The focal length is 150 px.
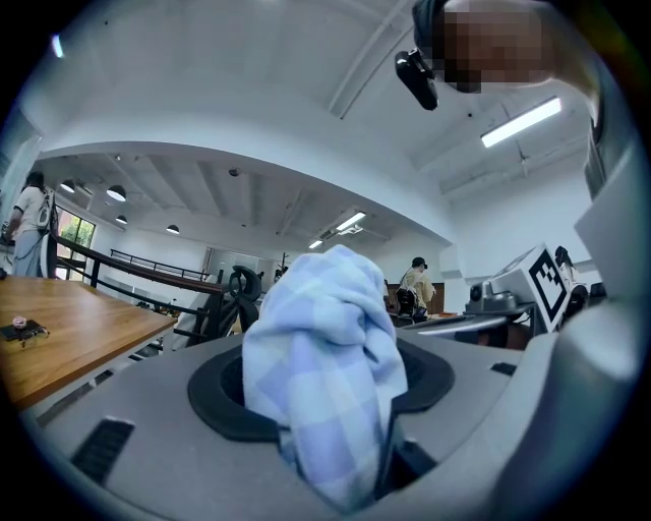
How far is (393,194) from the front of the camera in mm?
1843

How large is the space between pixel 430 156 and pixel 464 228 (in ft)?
5.232

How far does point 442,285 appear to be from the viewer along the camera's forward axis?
8.748 feet

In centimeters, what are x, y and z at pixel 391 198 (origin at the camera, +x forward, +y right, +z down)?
(180.8, 86.5, -74.5)

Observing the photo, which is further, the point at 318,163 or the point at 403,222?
the point at 403,222

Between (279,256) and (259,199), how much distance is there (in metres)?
2.383

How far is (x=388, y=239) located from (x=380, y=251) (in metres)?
0.432

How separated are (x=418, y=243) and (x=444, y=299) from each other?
4.787 ft

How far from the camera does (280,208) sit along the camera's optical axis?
15.292 feet

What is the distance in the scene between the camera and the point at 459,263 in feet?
7.674

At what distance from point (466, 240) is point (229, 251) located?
690.7cm

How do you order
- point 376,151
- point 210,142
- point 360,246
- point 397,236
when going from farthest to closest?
point 360,246, point 397,236, point 376,151, point 210,142

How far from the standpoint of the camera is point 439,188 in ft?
8.422

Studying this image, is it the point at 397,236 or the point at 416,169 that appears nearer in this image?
the point at 416,169

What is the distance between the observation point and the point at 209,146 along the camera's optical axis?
1.004 meters

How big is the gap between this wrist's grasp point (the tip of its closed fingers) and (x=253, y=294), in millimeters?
603

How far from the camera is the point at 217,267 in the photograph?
5.096 meters

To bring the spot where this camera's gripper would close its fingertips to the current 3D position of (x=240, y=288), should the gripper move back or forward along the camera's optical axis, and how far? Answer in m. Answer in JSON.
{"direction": "forward", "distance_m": 0.591}

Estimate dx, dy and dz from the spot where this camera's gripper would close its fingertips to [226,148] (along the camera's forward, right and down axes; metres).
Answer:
(0.961, -0.885, -1.035)

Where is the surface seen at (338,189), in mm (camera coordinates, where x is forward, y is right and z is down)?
(1538, 153, -709)

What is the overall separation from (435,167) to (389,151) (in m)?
1.021

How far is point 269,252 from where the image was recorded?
5779mm

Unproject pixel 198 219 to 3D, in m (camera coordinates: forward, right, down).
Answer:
(4.767, -4.707, -1.418)

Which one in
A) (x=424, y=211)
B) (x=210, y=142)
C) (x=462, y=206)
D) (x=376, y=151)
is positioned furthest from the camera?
(x=462, y=206)

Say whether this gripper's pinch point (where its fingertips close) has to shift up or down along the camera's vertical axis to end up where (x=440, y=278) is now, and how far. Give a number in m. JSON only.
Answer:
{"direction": "down", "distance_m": 0.403}

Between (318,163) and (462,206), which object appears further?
(462,206)

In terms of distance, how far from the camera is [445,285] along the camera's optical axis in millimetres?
2631
